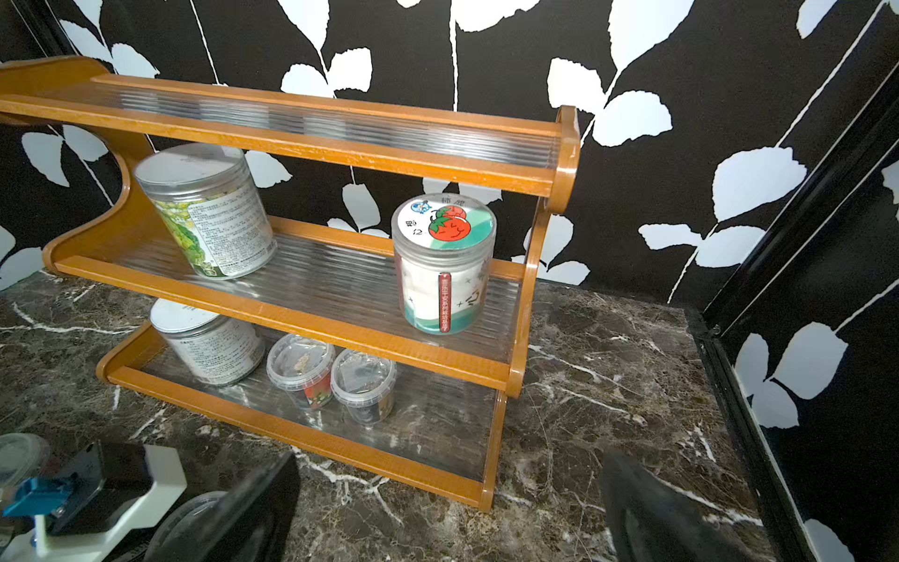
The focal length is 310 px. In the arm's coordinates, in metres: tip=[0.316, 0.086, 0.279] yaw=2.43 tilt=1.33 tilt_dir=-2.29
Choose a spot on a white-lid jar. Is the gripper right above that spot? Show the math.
White-lid jar: pixel (220, 346)
Spot straight below the gripper: below the image
Gap right in the image ≈ -0.252 m
Gap up in the image ≈ 0.191 m
Image right, in the arm's axes = (cos(yaw), sin(yaw)) = (cos(2.43), sin(2.43)) = (-0.757, 0.653)
Image up, in the arm's axes = (-sin(yaw), cos(yaw)) = (-0.653, -0.757)
Move = gap right × image right + gap up × image up = -0.252 × (-0.757, 0.653) + 0.191 × (-0.653, -0.757) = (0.066, -0.309) m
Goal = tip + move = (0.316, 0.086) + (0.066, -0.309) = (0.382, -0.223) m
Length of the move = √(0.066² + (-0.309)²) = 0.316 m
Lined up (within 0.02 m)? 0.316 ≥ 0.02, so no
